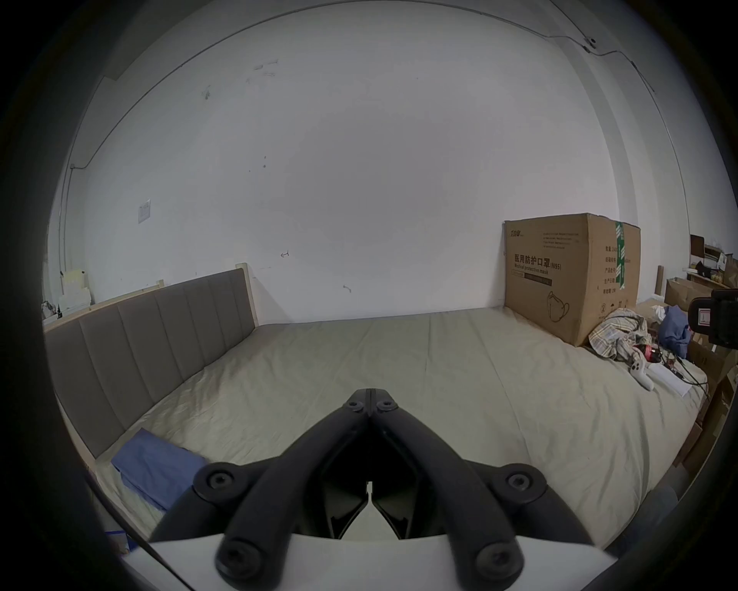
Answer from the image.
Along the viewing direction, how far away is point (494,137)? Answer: 36.2 in
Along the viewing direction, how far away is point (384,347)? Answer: 32.0 in
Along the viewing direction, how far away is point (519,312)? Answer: 39.3 in
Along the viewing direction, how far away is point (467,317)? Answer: 40.5 in
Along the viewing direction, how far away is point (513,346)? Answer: 26.7 in
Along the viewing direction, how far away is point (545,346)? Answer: 24.5 in
